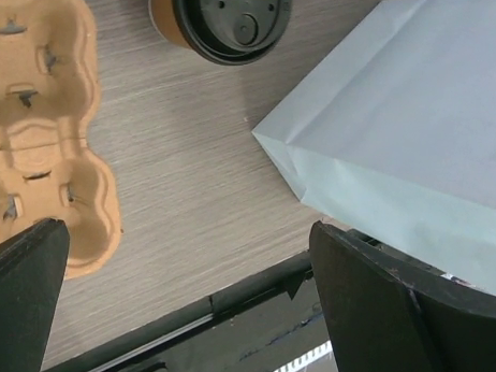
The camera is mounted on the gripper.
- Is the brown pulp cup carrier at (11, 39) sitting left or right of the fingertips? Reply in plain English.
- Compared with the jaws, the brown pulp cup carrier at (11, 39) is off to the left.
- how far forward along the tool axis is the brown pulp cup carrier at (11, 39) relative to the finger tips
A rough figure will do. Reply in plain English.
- The fingertips would draw level with the brown pulp cup carrier at (11, 39) after a forward move of 0.19m.
